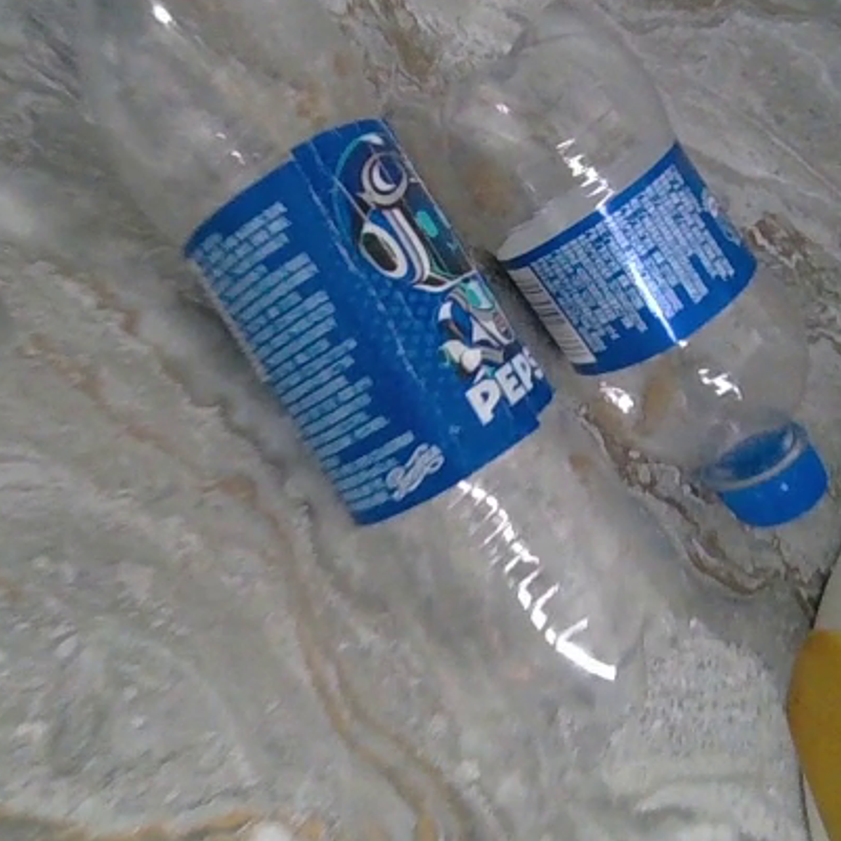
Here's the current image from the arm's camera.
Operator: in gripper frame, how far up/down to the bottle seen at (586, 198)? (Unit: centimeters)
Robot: 2.3 cm up.
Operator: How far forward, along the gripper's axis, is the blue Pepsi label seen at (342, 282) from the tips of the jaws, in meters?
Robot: About 0.094 m.
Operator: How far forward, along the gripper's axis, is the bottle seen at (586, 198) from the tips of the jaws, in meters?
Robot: About 0.135 m.
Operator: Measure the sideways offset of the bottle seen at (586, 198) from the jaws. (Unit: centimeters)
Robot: 5.2 cm to the right.
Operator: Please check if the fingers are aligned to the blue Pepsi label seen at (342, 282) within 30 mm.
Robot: Yes.
